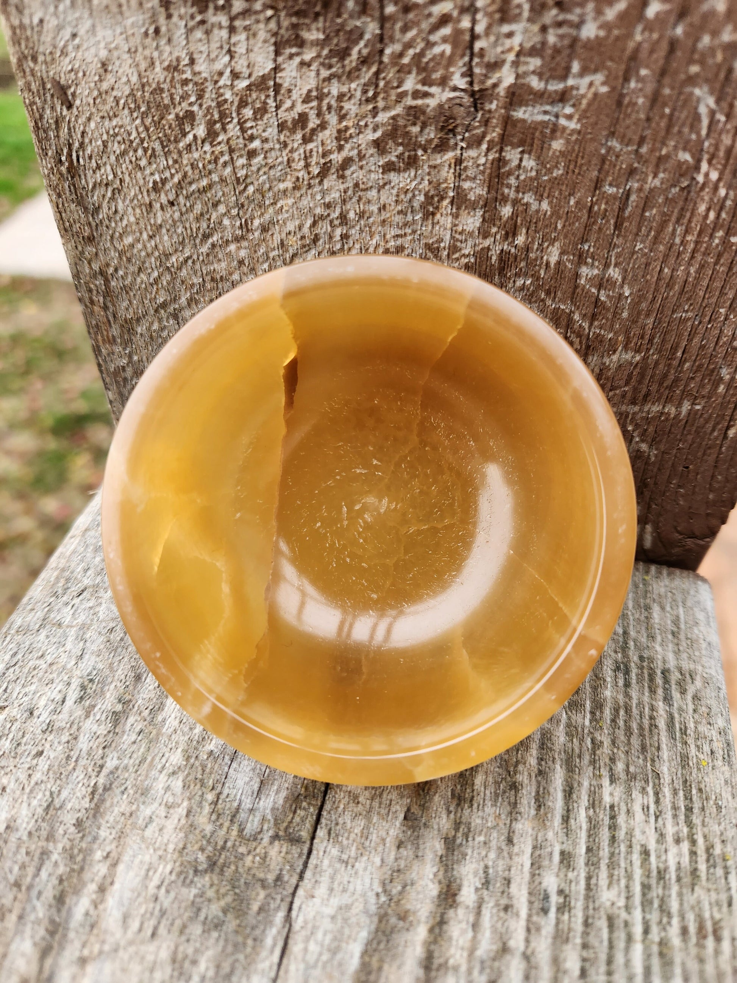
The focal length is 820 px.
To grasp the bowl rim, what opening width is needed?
~97 mm
